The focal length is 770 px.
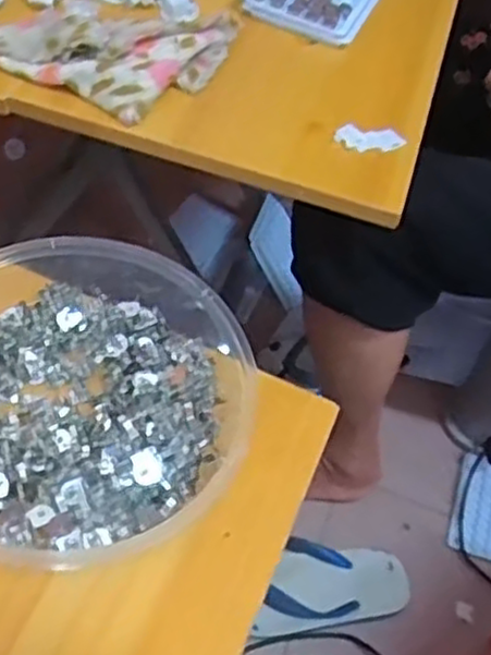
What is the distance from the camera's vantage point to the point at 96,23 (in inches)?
22.34

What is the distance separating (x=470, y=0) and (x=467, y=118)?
0.340 m

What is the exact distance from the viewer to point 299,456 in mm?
424

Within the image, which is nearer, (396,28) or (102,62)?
(102,62)

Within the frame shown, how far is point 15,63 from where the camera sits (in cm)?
56.6

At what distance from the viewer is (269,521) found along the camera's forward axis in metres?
0.401

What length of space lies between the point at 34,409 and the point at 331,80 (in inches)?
14.21

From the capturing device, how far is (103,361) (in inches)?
17.19

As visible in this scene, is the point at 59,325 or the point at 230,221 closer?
the point at 59,325

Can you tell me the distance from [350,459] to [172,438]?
1.668ft

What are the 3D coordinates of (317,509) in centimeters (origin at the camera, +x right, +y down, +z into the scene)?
(8.1, 20.8, 90.4)

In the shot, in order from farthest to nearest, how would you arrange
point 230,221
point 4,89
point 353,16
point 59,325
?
point 230,221 → point 353,16 → point 4,89 → point 59,325

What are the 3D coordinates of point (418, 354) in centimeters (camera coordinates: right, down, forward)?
(22.3, 3.5, 102.6)

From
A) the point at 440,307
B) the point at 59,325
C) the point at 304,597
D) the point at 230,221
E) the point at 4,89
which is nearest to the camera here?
the point at 59,325

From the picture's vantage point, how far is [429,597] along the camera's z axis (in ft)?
2.928

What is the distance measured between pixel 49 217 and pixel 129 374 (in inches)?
21.33

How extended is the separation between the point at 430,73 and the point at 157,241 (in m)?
0.373

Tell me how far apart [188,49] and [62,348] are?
0.899ft

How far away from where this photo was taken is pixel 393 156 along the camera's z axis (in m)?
0.566

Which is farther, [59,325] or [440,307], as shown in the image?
[440,307]

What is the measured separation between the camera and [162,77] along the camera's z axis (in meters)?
0.560

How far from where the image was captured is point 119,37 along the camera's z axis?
563mm

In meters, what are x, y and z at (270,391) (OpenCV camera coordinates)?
(0.014, 0.036, 0.436)
